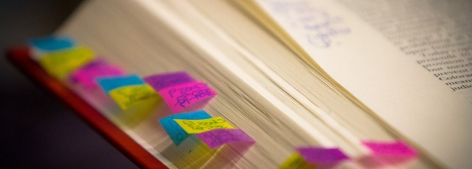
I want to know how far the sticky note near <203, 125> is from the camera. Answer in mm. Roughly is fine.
That's 167 mm.

